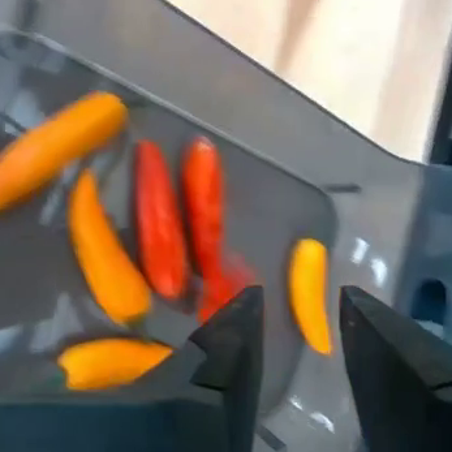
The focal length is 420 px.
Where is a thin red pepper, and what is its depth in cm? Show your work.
Location: (163, 250)
Edges: (151, 142), (168, 298)
Size in the image = √((168 − 151)² + (298 − 142)²) = 157 px
True size ≈ 6.0 cm
Distance from the camera = focal length × true size ÷ size in the image = 420 × 6.0 ÷ 157 = 16.1 cm
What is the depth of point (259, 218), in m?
0.199
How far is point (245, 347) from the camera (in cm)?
7.1
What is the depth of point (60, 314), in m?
0.153
